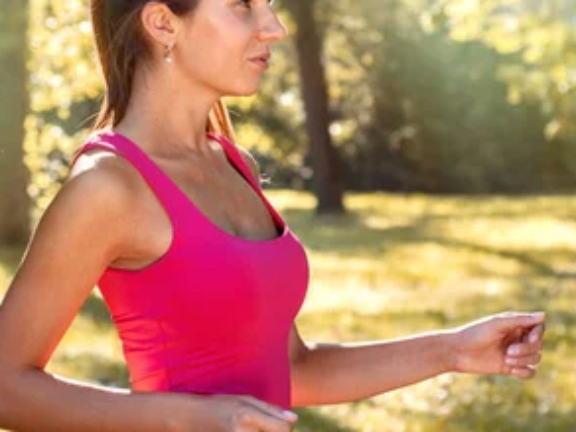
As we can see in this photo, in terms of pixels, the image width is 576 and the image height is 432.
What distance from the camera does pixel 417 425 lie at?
9919mm

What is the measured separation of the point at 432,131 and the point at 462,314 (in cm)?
2512

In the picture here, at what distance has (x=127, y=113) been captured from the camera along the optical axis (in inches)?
110

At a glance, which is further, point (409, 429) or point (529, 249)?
point (529, 249)

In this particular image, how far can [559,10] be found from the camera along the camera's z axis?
98.6ft

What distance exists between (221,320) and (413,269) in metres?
15.4

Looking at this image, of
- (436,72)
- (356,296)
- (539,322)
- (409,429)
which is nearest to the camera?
(539,322)

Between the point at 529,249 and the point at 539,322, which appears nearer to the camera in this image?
the point at 539,322

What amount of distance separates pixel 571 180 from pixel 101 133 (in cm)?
3999

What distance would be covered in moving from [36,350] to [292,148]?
30.3 m

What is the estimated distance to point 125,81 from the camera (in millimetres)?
2819

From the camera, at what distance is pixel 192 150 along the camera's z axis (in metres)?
2.84

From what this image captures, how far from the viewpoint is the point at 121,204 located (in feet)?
8.33

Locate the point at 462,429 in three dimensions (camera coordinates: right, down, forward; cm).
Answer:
(113, 138, 979)

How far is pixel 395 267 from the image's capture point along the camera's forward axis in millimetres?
18264

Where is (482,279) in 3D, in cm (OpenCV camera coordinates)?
(220, 72, 1718)

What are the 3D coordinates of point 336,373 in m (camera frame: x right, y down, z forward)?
(0.10, 0.32, 3.12)

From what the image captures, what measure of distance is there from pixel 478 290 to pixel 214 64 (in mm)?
13416

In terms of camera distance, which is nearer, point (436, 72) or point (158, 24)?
point (158, 24)

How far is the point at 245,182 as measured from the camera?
2984 millimetres

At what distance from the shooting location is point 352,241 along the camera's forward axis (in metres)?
22.3

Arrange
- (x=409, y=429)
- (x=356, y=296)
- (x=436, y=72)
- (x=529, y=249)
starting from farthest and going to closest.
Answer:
(x=436, y=72), (x=529, y=249), (x=356, y=296), (x=409, y=429)

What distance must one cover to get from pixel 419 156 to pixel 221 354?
1449 inches
